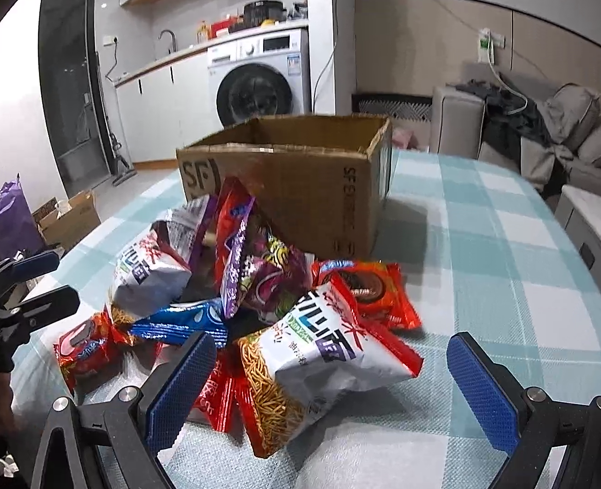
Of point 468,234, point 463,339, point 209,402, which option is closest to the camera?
point 463,339

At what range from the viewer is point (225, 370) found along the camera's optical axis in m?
0.152

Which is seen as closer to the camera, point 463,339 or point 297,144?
point 463,339

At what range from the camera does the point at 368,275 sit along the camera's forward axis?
0.201 m

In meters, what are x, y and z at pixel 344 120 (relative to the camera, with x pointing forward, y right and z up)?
(0.321, 0.051, 0.153)

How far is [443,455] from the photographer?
0.352 feet

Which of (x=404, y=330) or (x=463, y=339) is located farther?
(x=404, y=330)

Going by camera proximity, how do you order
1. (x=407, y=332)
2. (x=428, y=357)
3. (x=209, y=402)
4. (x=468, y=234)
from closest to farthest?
(x=209, y=402), (x=428, y=357), (x=407, y=332), (x=468, y=234)

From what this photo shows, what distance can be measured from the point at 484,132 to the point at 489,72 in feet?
2.563

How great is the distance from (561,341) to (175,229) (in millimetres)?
335

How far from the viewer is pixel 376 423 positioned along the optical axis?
0.437 feet

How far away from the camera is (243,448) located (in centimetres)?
12.7

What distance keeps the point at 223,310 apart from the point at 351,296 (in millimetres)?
79

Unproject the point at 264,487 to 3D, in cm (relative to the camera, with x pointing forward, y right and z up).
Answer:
(10.7, -2.4, -12.7)

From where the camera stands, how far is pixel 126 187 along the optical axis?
2290 mm

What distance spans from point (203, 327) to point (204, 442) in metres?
0.072

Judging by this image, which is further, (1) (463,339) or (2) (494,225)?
(2) (494,225)

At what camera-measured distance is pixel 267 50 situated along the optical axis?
4.377 ft

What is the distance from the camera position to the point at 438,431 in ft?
0.393

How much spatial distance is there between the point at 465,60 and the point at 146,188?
8.854 ft

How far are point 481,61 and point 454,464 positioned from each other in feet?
7.163

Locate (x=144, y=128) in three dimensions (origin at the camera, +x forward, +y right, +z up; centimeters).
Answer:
(225.4, -153.4, 111.6)

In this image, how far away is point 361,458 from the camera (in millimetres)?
117
